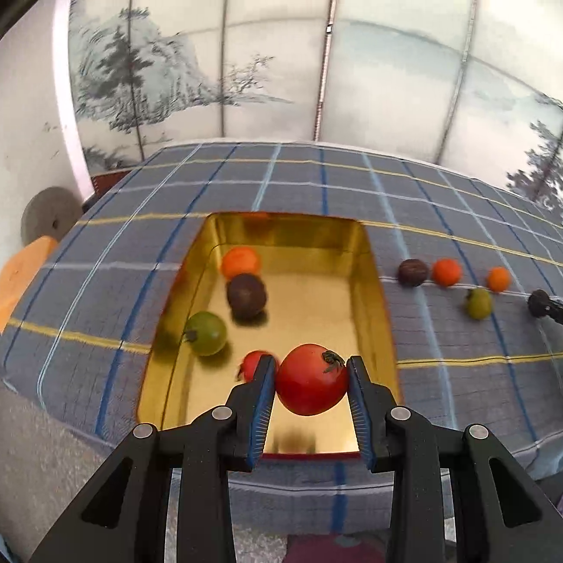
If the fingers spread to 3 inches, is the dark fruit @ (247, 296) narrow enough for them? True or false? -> True
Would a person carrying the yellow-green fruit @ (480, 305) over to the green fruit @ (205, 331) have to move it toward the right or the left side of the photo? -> left
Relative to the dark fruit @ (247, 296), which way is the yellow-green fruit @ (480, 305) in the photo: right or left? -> right
